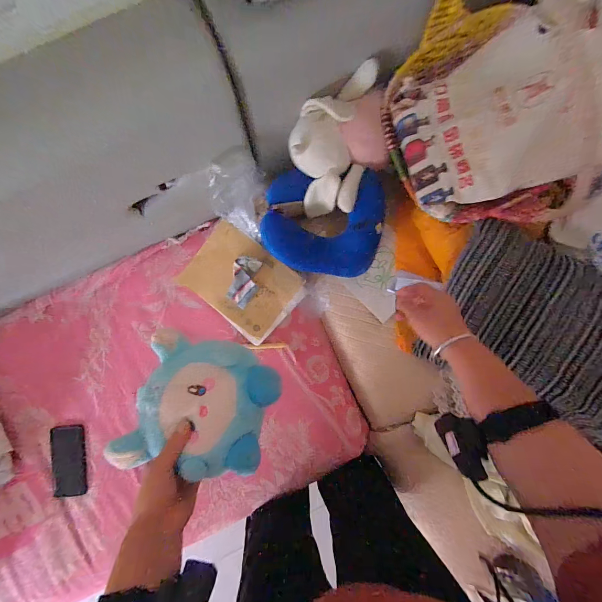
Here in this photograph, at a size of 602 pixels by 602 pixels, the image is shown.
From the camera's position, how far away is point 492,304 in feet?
1.90

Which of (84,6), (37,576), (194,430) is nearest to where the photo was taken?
(194,430)

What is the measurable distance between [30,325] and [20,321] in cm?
2.7

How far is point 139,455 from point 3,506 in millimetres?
594

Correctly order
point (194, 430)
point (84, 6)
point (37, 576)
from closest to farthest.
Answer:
point (194, 430) < point (84, 6) < point (37, 576)

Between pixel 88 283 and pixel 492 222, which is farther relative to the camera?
pixel 88 283

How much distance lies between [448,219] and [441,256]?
0.287 feet

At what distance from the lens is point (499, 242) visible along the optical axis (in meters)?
0.58

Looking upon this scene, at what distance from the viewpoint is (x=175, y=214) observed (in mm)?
862

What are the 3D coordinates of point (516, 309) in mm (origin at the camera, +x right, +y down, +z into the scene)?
(402, 15, 565)

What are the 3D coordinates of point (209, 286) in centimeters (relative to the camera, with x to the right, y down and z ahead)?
(-21.5, -3.5, 71.1)

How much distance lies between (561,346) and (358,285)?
0.40 meters

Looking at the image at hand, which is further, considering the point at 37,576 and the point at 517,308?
the point at 37,576

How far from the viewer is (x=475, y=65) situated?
565 mm

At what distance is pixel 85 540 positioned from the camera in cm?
68.7

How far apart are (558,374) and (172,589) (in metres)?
0.67

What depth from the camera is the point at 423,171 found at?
57.2cm

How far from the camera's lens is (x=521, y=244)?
567 mm

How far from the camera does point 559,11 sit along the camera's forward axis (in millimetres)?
480

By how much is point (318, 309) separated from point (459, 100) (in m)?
0.51

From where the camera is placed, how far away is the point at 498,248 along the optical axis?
57.7cm

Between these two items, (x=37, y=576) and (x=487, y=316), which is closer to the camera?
(x=487, y=316)

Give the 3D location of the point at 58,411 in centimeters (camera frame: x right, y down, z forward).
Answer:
(-55.9, 25.5, 69.9)
